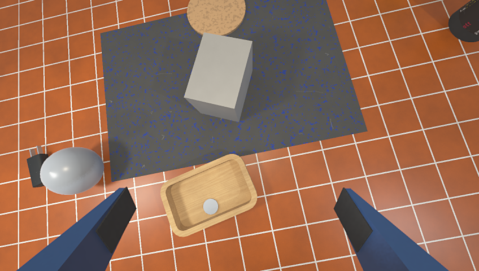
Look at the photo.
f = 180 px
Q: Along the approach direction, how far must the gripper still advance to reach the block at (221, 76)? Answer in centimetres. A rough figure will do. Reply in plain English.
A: In the gripper's forward direction, the gap from the tips to the block at (221, 76) measures 17 cm.
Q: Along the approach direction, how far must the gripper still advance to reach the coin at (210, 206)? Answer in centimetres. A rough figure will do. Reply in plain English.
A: For the fingertips to be even with the coin at (210, 206), the arm must advance 11 cm.
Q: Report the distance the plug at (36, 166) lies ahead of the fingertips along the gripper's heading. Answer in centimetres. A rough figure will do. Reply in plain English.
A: The along-axis distance from the fingertips to the plug at (36, 166) works out to 16 cm.
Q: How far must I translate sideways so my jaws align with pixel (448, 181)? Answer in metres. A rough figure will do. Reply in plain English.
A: Relative to the jaws, the side-to-side position of pixel (448, 181) is 0.30 m to the right.
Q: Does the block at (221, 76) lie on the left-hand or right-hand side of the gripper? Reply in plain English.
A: In this image, the block at (221, 76) sits on the gripper's left.
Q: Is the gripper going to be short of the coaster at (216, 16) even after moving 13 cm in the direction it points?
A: yes
